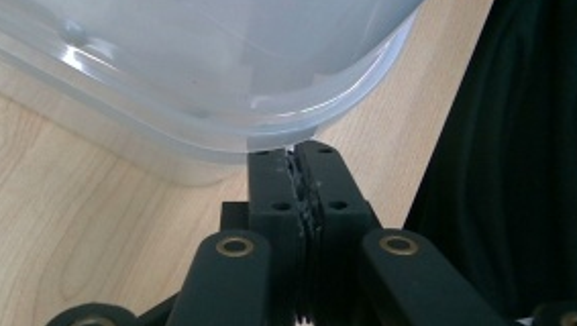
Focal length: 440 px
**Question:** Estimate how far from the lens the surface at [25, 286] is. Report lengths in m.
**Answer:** 0.175 m

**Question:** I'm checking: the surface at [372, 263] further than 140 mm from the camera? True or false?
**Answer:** false

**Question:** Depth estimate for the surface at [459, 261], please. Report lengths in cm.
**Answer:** 25.9 cm

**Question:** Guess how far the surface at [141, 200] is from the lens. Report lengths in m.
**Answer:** 0.193 m

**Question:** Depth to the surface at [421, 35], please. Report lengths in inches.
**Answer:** 9.9 in

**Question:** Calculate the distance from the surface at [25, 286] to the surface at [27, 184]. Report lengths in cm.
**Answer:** 4.3 cm

